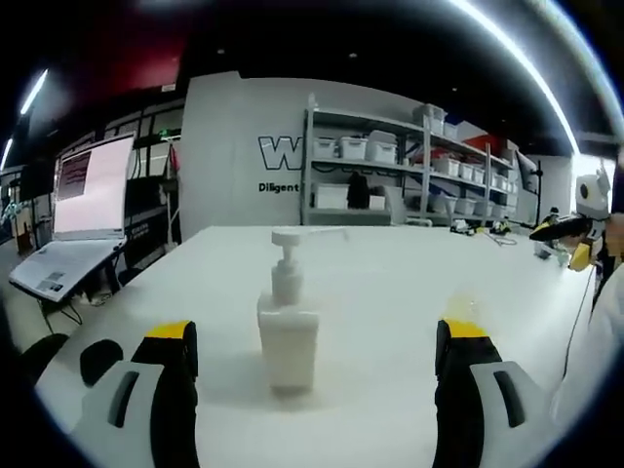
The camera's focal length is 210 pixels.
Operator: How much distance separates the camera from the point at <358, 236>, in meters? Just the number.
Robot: 0.968
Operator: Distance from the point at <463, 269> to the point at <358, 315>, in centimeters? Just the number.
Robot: 45.3
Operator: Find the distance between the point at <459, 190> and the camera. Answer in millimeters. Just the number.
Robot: 3141
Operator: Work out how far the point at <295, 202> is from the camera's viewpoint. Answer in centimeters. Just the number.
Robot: 280.5
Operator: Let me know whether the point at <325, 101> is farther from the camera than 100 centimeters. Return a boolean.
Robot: true
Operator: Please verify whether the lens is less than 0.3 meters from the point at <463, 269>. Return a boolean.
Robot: false
